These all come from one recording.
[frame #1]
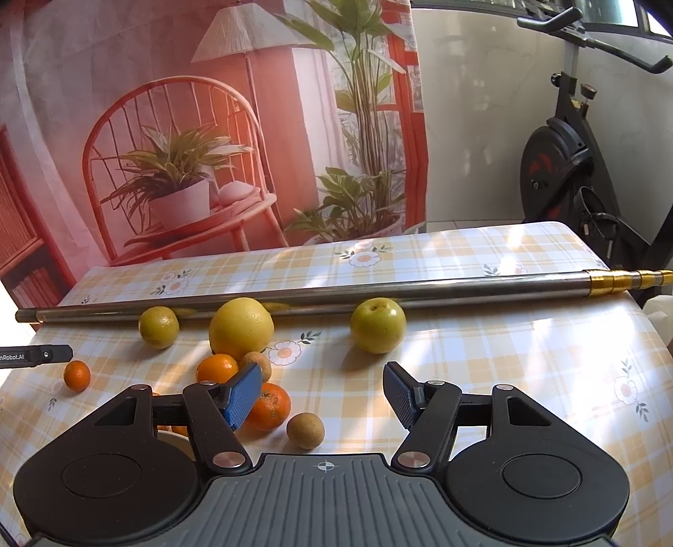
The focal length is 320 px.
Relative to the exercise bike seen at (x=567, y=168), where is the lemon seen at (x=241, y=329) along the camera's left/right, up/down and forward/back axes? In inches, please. 32.2 left, 16.3 down, 16.5 back
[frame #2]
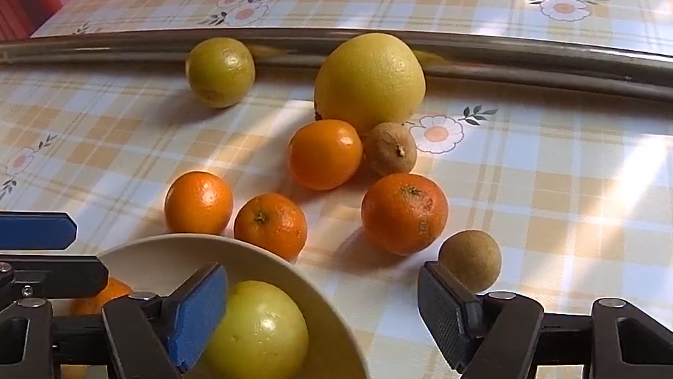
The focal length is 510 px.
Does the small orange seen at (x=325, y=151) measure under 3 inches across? yes
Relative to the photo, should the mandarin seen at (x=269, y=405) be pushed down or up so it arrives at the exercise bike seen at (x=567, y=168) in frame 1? up
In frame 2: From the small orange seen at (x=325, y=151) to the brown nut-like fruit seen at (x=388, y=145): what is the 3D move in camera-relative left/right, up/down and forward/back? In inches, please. 1.2 right, 0.1 up, 0.1 back
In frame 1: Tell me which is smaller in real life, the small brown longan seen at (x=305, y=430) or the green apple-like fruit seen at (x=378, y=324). small brown longan
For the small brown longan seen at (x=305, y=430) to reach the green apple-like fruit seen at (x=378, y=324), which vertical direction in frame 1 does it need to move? up
